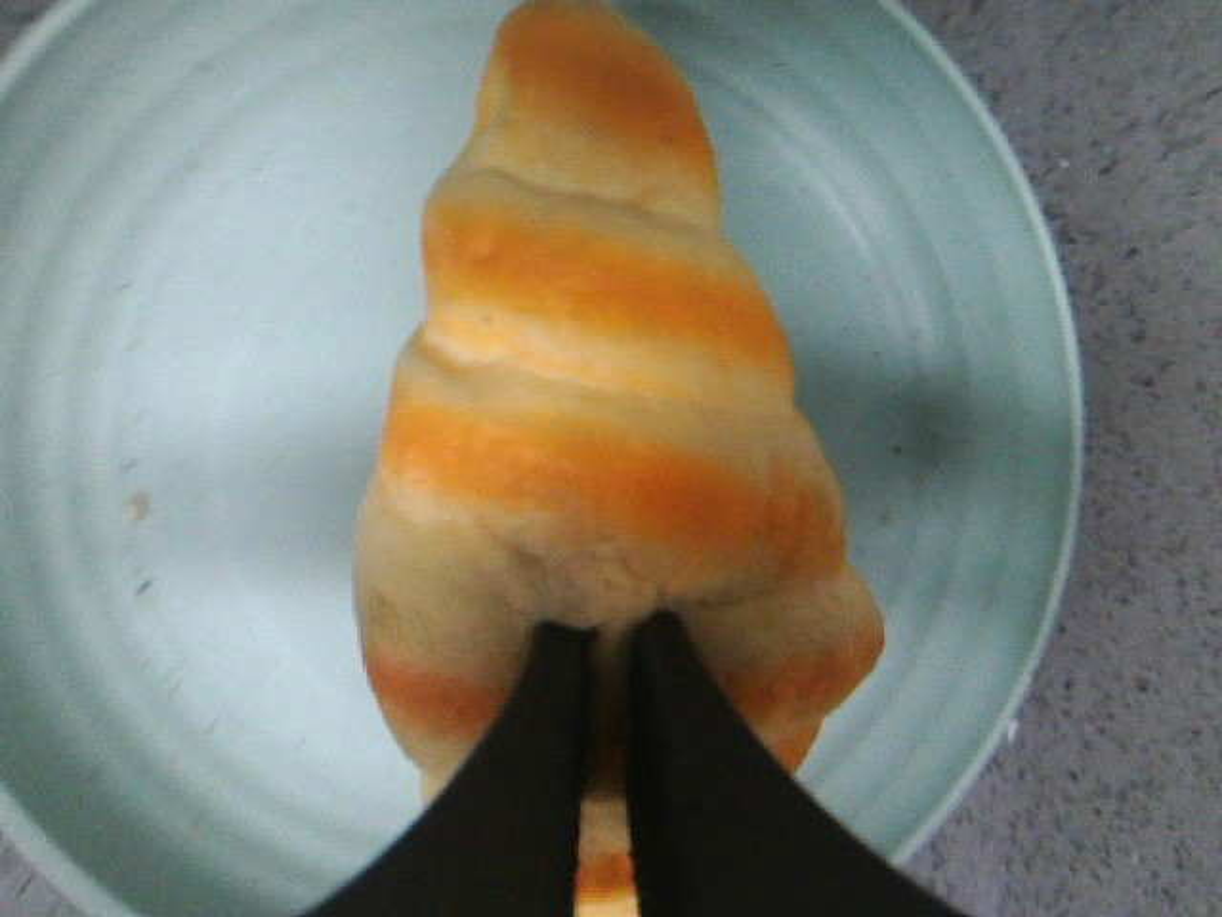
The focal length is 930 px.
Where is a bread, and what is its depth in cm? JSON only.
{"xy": [600, 459], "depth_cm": 11.2}
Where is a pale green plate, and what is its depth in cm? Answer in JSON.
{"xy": [218, 167], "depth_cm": 16.3}
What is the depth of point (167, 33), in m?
0.15
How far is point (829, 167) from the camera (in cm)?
18.4
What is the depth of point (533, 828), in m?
0.07
